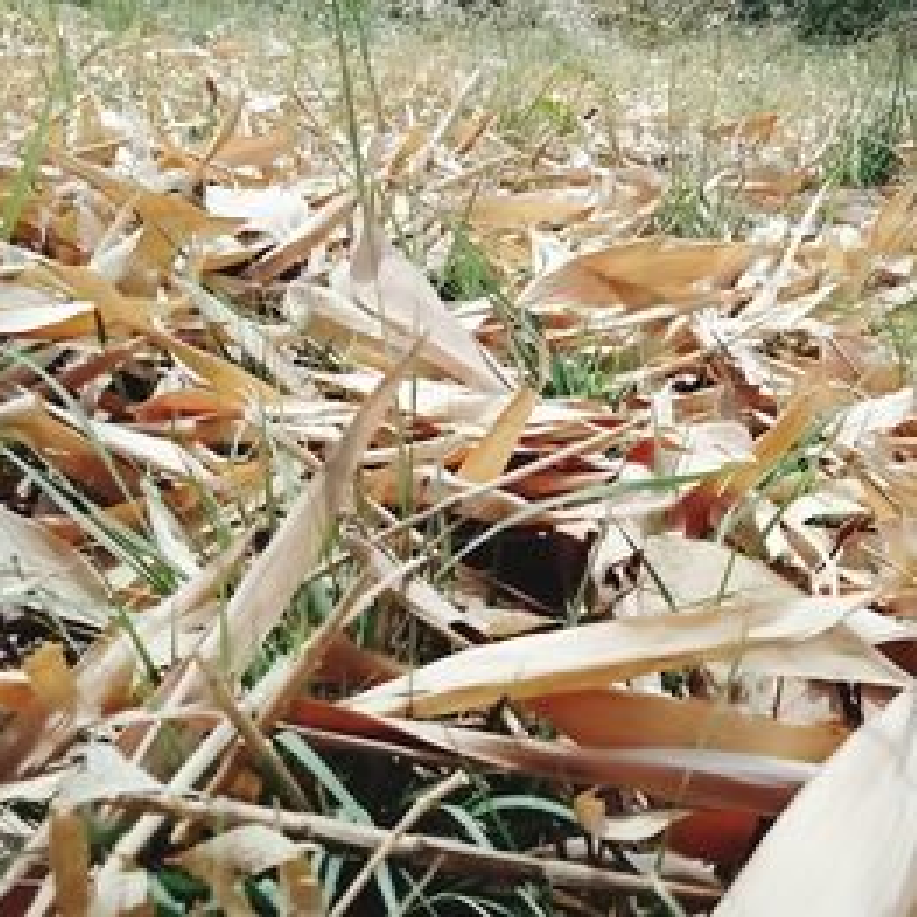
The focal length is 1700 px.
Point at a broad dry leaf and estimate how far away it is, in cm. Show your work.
Pixel: (600, 656)
Edge pixels: (351, 701), (866, 600)
Apparent size = √((866 - 351)² + (701 - 600)²) = 525 px
True size ≈ 15.0 cm
Distance = focal length · true size / apparent size = 1700 · 15.0 / 525 = 48.6 cm
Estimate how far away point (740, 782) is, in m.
0.46
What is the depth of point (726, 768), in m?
0.46
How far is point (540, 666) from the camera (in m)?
0.48
